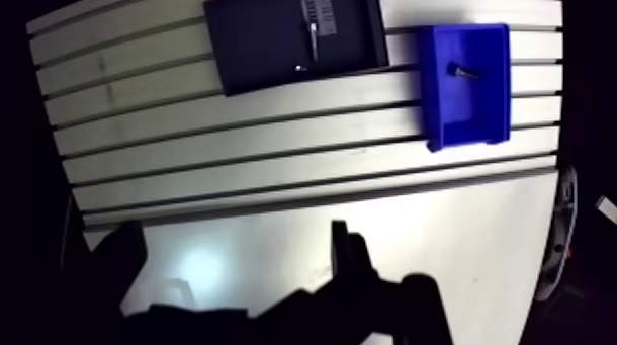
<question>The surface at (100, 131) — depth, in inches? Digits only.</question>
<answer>20.1</answer>
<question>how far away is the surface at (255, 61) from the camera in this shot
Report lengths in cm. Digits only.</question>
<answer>47.8</answer>
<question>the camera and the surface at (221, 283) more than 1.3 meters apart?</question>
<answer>No.</answer>
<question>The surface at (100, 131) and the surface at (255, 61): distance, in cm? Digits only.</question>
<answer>25.3</answer>
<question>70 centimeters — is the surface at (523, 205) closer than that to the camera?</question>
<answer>Yes.</answer>
